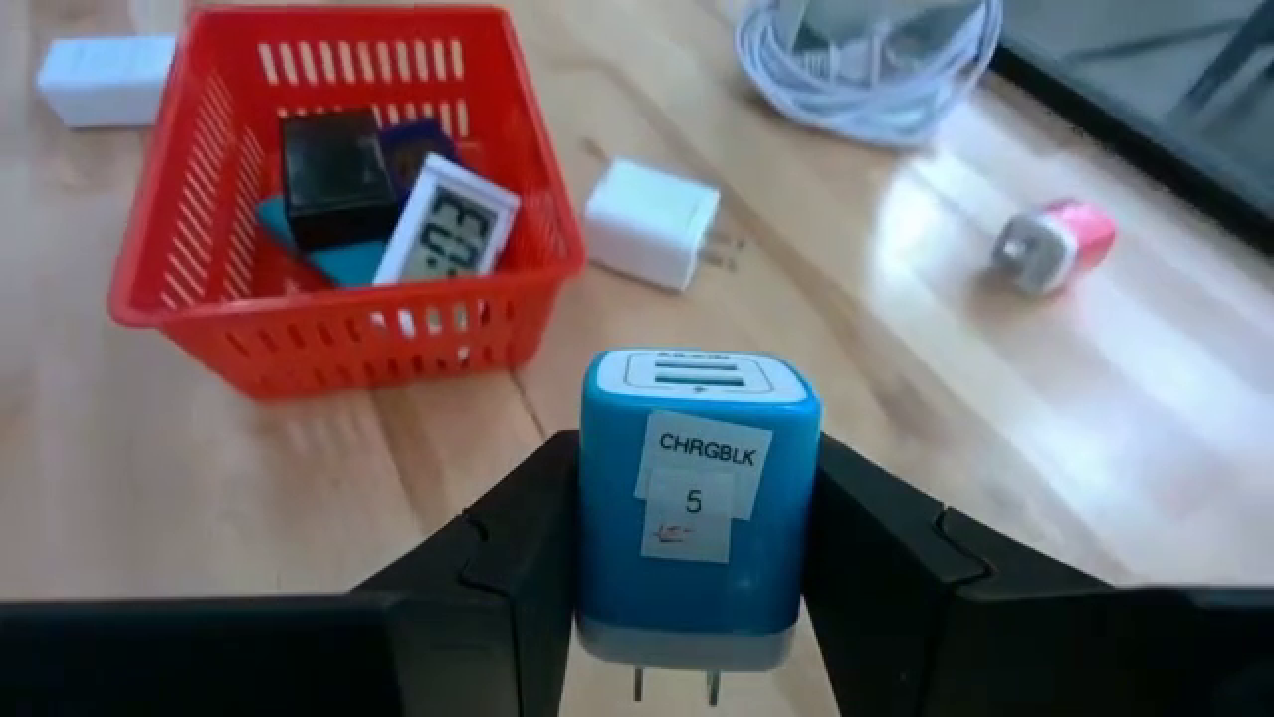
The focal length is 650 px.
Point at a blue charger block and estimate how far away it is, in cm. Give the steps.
Location: (701, 419)
Edge pixels: (579, 505), (806, 515)
Apparent span = sqrt((806 - 579)^2 + (515 - 505)^2) = 227 px
True span: about 3.0 cm
Depth = focal length * true span / apparent span = 650 * 3.0 / 227 = 8.6 cm
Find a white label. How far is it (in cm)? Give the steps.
Location: (687, 494)
Edge pixels: (684, 558), (691, 470)
Apparent span = sqrt((691 - 684)^2 + (558 - 470)^2) = 88 px
True span: about 1.2 cm
Depth = focal length * true span / apparent span = 650 * 1.2 / 88 = 8.9 cm
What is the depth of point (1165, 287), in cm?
29.6
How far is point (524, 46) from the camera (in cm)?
35.6
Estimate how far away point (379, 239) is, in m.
0.221
